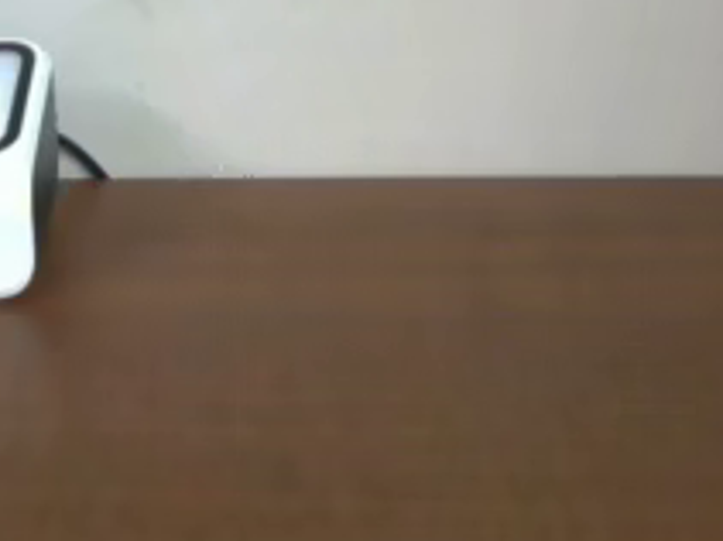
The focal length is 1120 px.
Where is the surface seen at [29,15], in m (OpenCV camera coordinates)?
(-0.179, -0.138, 0.582)

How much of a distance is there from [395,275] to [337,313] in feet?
0.14

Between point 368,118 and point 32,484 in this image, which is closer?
point 32,484

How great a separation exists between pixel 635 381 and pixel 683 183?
0.683 ft

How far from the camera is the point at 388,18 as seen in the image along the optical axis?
59.8cm

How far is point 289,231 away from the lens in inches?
22.34

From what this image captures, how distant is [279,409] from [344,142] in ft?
0.78

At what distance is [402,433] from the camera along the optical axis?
416mm

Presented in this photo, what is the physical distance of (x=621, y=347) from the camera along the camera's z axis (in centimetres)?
47.5

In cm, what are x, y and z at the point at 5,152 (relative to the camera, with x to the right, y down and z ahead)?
(-16.0, -5.3, 48.1)

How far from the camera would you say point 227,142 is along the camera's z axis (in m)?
0.62

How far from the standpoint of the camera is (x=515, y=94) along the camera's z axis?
62.2cm

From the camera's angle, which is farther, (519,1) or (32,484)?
(519,1)

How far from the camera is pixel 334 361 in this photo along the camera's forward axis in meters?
0.46

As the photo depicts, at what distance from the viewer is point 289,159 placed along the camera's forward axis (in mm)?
630

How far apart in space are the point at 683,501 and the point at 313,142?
31.1 cm

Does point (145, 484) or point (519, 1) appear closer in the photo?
point (145, 484)

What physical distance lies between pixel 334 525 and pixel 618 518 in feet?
0.30

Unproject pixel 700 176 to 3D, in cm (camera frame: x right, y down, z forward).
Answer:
(18.0, -5.0, 64.6)

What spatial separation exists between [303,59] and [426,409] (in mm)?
247

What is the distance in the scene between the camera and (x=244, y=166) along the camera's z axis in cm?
63.1
